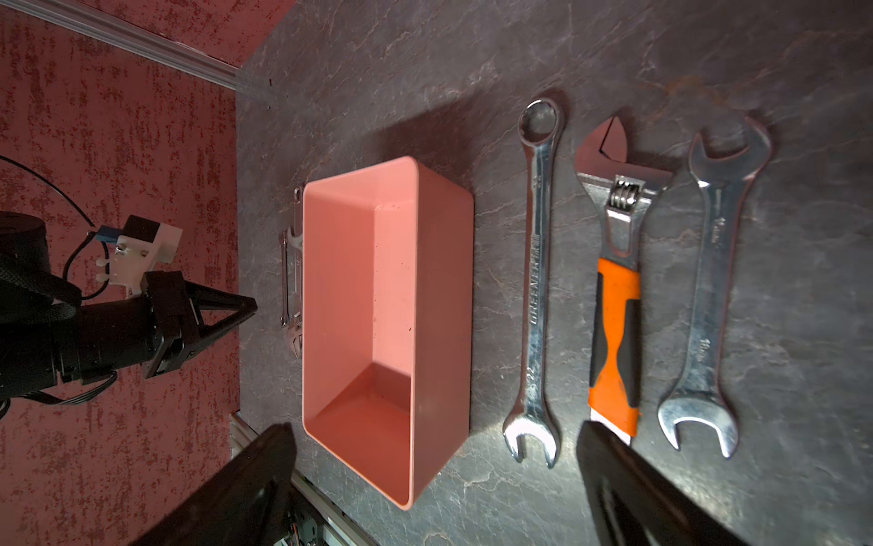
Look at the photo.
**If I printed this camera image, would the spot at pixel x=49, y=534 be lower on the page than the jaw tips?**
yes

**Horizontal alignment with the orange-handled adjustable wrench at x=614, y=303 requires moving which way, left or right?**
right

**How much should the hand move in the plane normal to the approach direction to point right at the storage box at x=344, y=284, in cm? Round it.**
left 10; down 8

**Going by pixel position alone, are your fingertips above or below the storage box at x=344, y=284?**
below

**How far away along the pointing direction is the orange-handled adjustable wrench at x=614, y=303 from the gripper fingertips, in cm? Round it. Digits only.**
10

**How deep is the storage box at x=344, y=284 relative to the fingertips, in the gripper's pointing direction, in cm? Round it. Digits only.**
23

